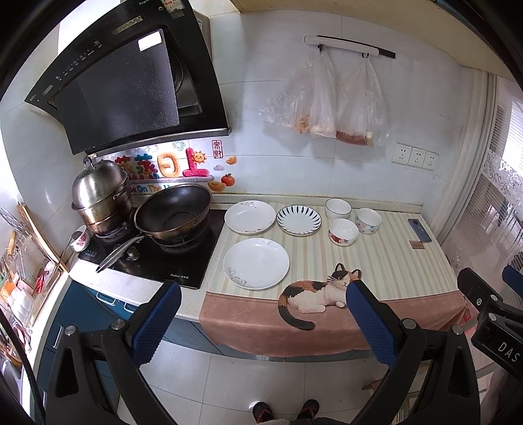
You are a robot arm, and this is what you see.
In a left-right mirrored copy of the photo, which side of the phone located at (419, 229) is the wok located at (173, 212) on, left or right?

right

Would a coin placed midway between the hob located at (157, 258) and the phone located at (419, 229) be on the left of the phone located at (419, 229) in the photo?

yes

